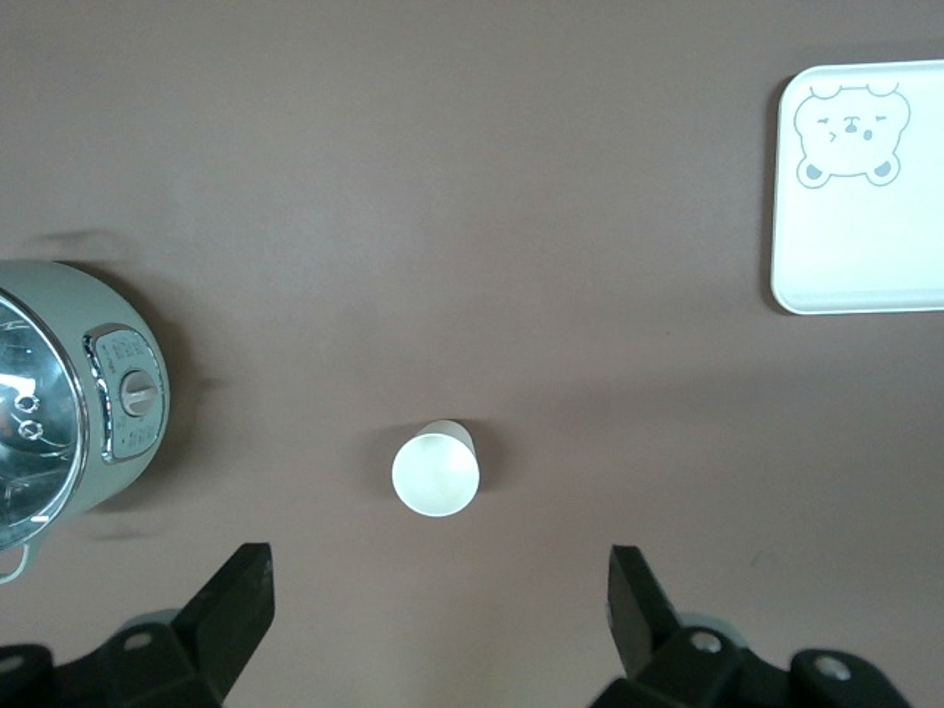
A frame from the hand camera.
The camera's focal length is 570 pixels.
Input: Along the line the hand is pointing, how far ahead of the fingertips does the cup near [437, 465] lie, in m?
Output: Estimated 0.332 m.
Input: Quick one: lateral offset from the jaws to the cup near [437, 465], in m?
Output: 0.025 m to the left.
